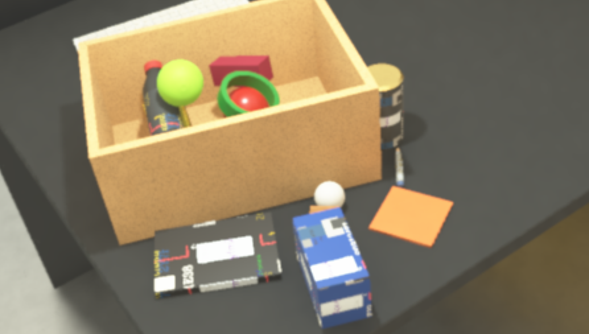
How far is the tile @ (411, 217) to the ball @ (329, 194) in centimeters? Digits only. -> 11.9
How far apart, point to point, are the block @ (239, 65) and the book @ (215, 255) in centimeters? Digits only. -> 31.1
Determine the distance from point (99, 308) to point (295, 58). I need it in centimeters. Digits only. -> 103.2
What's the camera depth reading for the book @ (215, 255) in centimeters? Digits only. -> 107.2
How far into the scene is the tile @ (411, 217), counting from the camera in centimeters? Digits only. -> 110.4
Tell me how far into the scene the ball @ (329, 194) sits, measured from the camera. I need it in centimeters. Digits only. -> 110.4
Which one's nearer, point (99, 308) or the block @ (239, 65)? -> block @ (239, 65)
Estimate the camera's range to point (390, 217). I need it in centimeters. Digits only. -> 110.7
